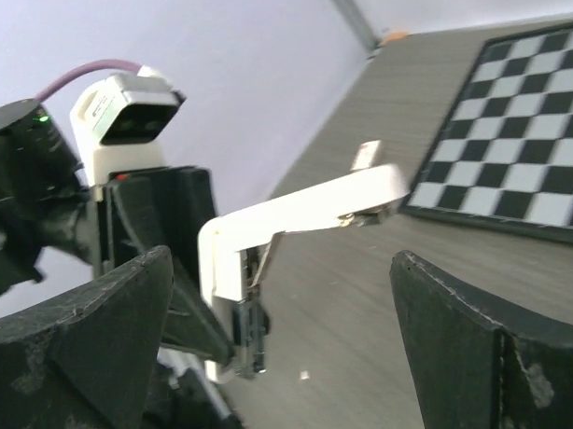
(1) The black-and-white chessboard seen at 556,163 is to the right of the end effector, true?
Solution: Yes
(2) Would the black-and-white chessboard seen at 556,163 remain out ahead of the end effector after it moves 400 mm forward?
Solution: No
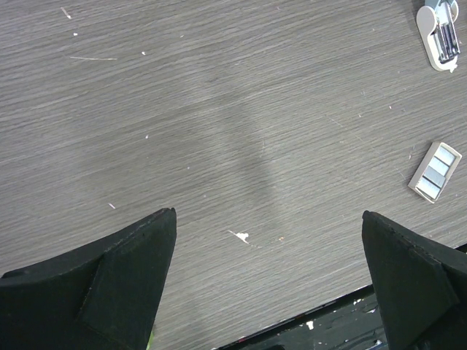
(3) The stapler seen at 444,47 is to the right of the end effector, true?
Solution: Yes
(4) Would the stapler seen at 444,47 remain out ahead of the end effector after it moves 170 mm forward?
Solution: Yes
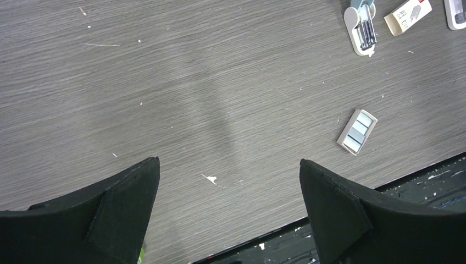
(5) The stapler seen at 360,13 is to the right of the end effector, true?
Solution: Yes
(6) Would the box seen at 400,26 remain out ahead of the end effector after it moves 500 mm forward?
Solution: No
